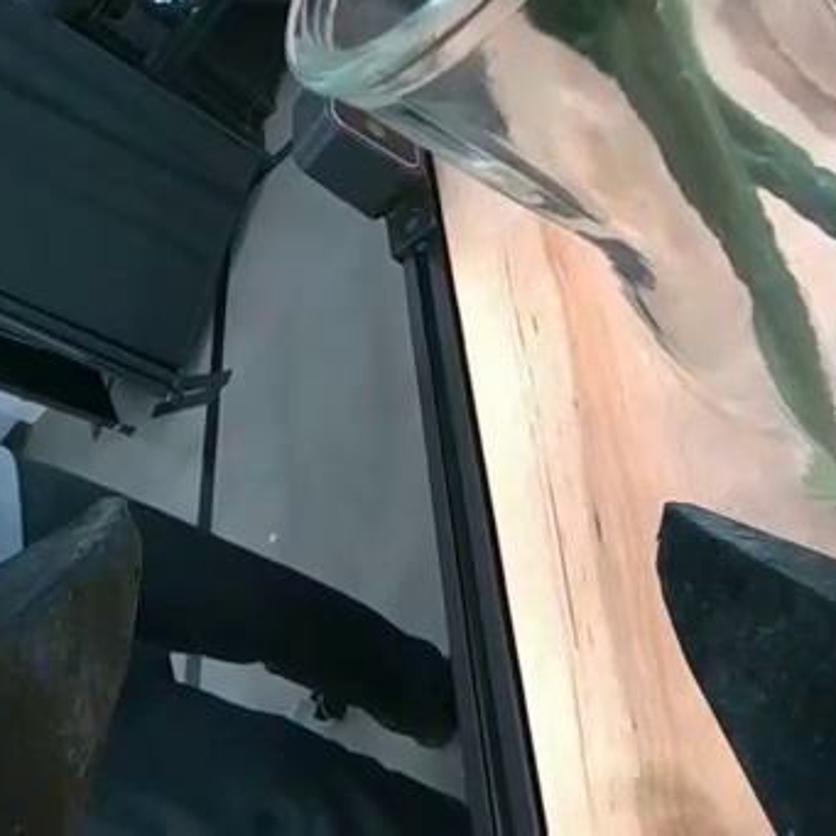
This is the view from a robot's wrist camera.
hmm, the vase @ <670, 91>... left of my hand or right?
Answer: right
